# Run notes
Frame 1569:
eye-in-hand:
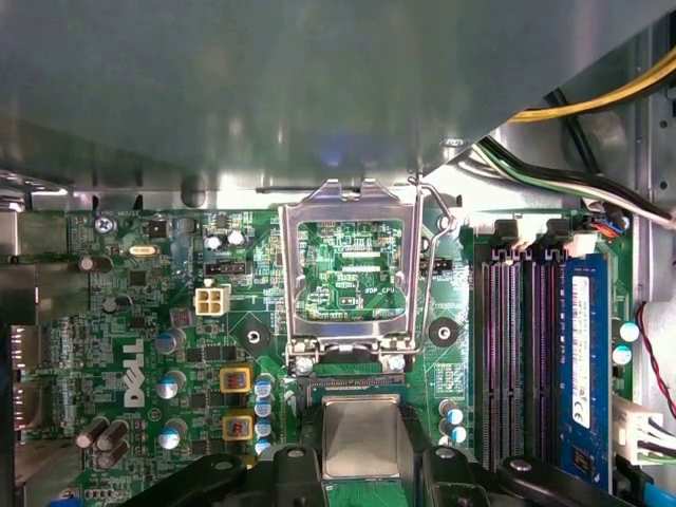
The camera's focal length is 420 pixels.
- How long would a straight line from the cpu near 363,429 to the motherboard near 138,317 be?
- approximately 0.096 meters
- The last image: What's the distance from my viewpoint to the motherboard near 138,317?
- approximately 0.161 meters
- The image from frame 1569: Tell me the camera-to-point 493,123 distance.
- approximately 0.084 meters
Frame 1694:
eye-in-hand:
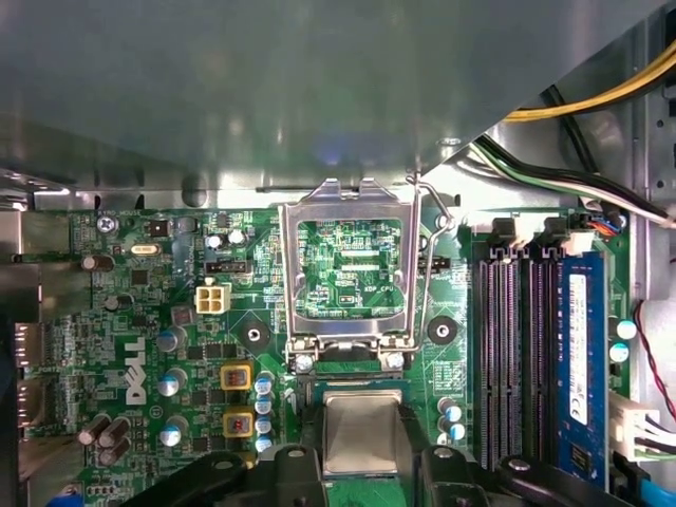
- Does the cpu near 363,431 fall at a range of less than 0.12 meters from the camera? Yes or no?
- no
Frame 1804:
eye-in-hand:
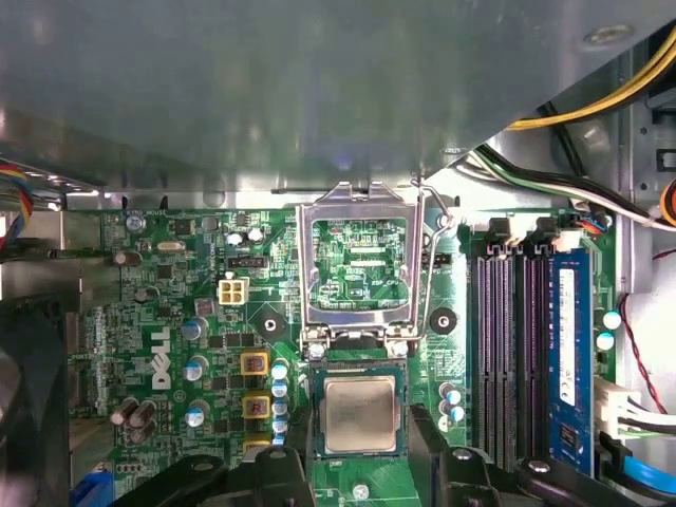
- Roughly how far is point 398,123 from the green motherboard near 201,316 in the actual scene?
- approximately 0.124 meters
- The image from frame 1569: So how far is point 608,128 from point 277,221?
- approximately 0.149 meters
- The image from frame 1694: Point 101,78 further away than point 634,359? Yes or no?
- no
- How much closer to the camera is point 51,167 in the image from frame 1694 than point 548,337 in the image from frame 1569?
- 0.040 meters
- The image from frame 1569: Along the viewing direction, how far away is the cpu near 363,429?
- approximately 0.155 meters
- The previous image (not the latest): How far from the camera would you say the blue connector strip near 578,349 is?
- approximately 0.151 meters
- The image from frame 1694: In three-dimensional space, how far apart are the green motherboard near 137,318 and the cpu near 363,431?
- approximately 0.097 meters
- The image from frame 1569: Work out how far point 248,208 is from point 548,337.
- approximately 0.128 meters
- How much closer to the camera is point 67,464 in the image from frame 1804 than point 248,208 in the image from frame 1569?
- 0.036 meters
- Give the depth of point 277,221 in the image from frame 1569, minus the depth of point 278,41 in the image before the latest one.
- 0.111 meters
